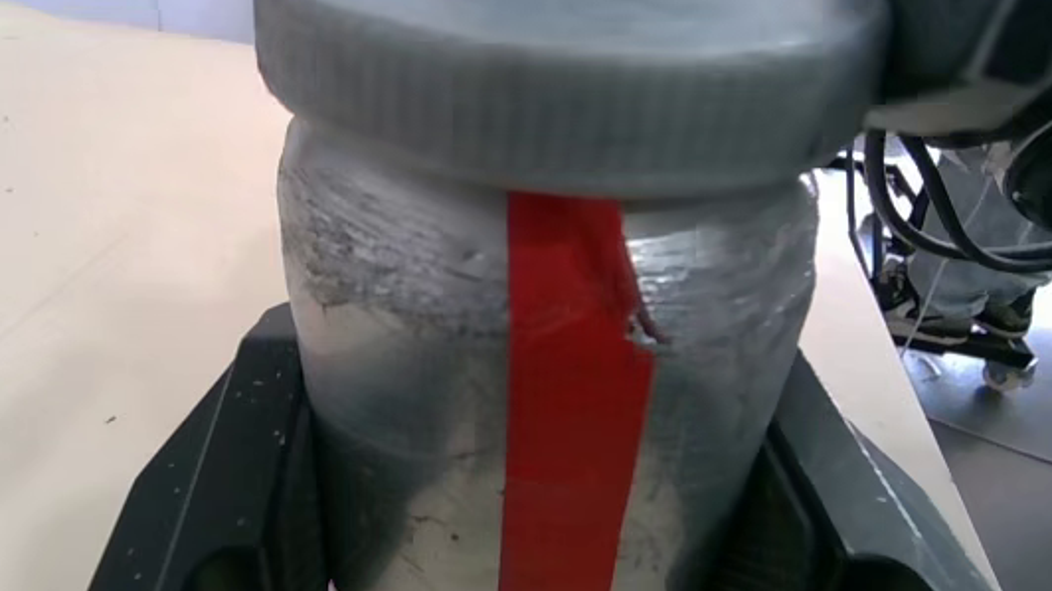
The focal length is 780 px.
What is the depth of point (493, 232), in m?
0.055
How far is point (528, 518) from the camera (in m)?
0.062
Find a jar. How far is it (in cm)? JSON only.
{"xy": [544, 384], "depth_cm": 5.7}
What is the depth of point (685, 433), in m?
0.060
